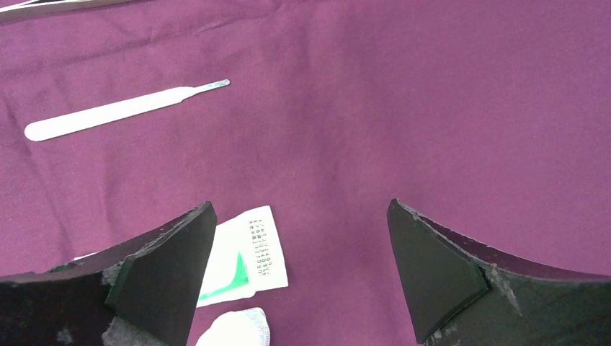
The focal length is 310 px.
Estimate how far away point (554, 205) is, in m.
0.272
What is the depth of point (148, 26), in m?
0.196
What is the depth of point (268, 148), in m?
0.216
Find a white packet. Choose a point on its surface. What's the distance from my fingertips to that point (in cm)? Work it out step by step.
Where the fingertips would meet: at (300, 209), depth ~ 15.0 cm
White packet: at (245, 269), depth ~ 21.4 cm
Forward = object depth - fingertip depth = 21.4 - 15.0 = 6.4 cm
Right of the fingertips ~ -3.9 cm
Down from the fingertips ~ 4.9 cm
Straight-line distance = sqrt(forward**2 + right**2 + down**2) = sqrt(6.4**2 + (-3.9)**2 + 4.9**2) = 9.0 cm
